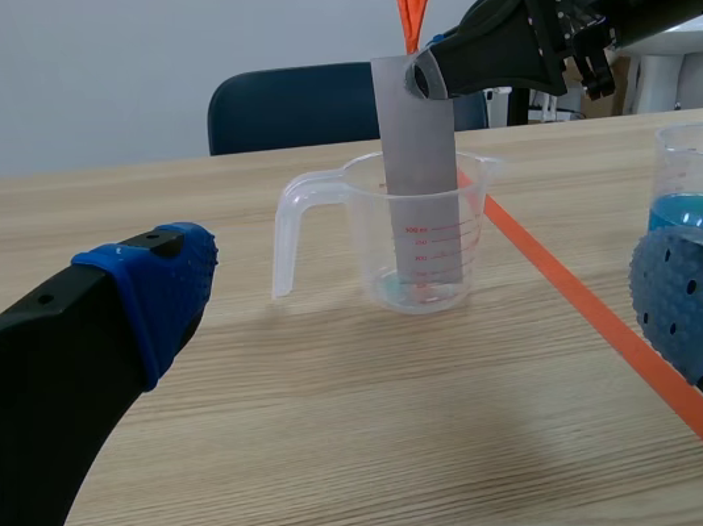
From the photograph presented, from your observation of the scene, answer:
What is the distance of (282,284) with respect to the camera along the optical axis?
1.118ft

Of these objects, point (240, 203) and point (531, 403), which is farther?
point (240, 203)

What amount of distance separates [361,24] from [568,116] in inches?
51.73

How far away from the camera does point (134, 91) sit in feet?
3.66

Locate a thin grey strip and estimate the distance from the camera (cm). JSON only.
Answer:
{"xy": [419, 166], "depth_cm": 27.7}

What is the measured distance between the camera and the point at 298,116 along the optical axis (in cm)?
82.2

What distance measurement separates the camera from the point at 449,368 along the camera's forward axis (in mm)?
283

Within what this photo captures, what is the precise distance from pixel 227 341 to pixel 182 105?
3.327 feet

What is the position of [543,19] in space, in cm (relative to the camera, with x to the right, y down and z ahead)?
(7.4, -9.5, 19.5)

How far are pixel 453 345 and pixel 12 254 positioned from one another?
382 mm

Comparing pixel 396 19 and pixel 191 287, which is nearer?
pixel 191 287

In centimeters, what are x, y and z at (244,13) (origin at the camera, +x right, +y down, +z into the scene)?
(-25.1, -58.7, 121.3)

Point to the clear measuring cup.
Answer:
[373, 236]

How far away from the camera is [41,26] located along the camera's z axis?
974 mm

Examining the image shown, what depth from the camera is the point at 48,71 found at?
1004 millimetres

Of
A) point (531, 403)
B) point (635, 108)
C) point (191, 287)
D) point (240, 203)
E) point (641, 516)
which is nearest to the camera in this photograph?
point (191, 287)

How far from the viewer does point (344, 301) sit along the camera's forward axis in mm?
350

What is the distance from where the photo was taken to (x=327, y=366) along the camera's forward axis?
0.29 metres

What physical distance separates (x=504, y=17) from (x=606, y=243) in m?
0.26
